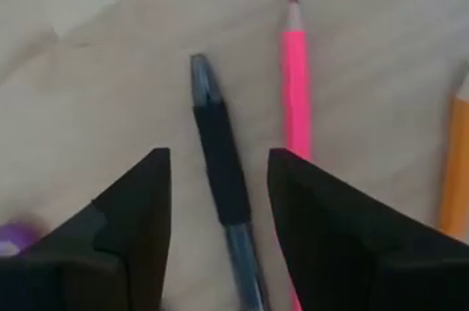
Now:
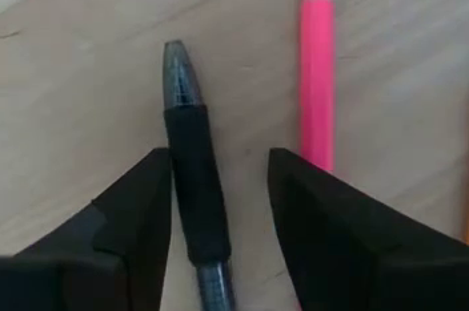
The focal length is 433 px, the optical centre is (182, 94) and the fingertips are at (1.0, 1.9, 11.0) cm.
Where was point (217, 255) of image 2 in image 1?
[241, 219]
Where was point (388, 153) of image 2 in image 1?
[372, 146]
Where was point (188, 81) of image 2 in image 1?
[210, 85]
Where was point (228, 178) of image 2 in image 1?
[248, 159]
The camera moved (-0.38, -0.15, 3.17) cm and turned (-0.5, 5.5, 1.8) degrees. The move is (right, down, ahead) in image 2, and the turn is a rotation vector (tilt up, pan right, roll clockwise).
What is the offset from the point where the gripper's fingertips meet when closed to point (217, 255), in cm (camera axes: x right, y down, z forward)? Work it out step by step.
In image 1: (241, 219)
Lens distortion: small
Without the rotation = (241, 219) rotated by (0.5, -5.5, -1.8) degrees = (203, 213)
Parallax in y = 213 − 255 = -42 px
Pixels from centre = 213 − 94 = 119 px
Depth = (focal length × move down − pixels from centre × move ahead) / parallax = (433 × (-0.15) − 119 × 3.17) / (-42) = (-64.95 − 377.23) / (-42) = -442.18 / (-42) = 10.5 cm
Right of the camera = (x − centre x) × depth / focal length = (217 − 182) × 10.5 / 433 = 0.8 cm
Down from the camera = (y − centre y) × depth / focal length = (255 − 94) × 10.5 / 433 = 3.9 cm
Offset = (right, down, depth) − fingertips = (0.8, 3.9, 10.5) − (1.0, 1.9, 11.0) = (-0.2, 2.0, -0.5) cm
Between the fingers? maybe
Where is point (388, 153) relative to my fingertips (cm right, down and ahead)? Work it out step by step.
In image 1: (372, 146)
Lens distortion: small
Without the rotation = (372, 146) rotated by (0.5, -5.5, -1.8) degrees = (326, 135)
Parallax in x = 326 − 388 = -62 px
Pixels from centre = 326 − 182 = 144 px
Depth = (focal length × move right − pixels from centre × move ahead) / parallax = (433 × (-0.38) − 144 × 3.17) / (-62) = (-164.54 − 456.48) / (-62) = -621.02 / (-62) = 10.0 cm
Right of the camera = (x − centre x) × depth / focal length = (388 − 182) × 10.0 / 433 = 4.8 cm
Down from the camera = (y − centre y) × depth / focal length = (153 − 94) × 10.0 / 433 = 1.4 cm
Offset = (right, down, depth) − fingertips = (4.8, 1.4, 10.0) − (1.0, 1.9, 11.0) = (3.8, -0.5, -1.0) cm
Between the fingers? maybe
